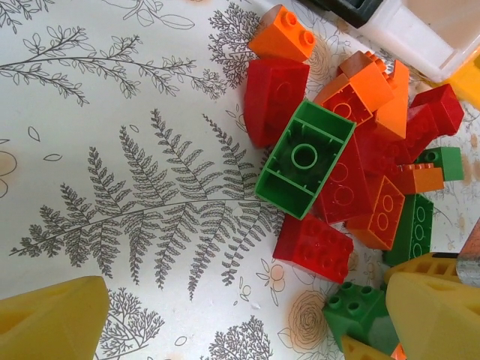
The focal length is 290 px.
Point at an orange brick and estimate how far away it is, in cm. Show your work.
Position in the image: (282, 37)
Endpoints: (260, 25), (311, 52)
Apparent size = sqrt((311 - 260)^2 + (52 - 25)^2) = 58 px
Real size: about 3.7 cm
Distance = focal length * real size / apparent size = 290 * 3.7 / 58 = 18.5 cm
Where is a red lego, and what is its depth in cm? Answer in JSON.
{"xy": [309, 244], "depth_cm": 18.0}
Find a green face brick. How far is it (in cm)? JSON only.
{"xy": [445, 157], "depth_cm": 26.2}
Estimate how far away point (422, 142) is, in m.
0.26
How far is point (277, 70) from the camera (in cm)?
16.0
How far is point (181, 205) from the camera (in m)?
0.16
